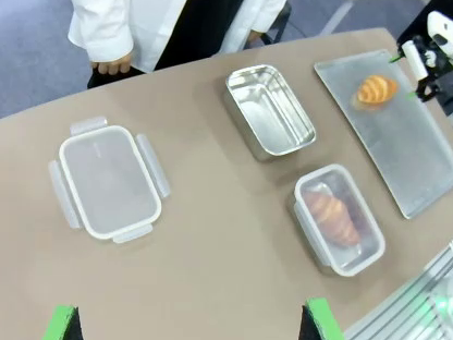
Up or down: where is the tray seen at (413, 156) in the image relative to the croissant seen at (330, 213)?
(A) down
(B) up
B
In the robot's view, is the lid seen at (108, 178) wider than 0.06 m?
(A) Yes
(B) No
A
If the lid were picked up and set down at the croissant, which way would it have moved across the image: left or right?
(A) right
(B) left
A
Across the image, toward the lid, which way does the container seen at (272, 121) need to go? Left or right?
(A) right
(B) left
B
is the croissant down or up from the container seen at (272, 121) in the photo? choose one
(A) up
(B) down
B
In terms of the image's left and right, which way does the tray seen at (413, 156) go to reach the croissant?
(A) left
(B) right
A
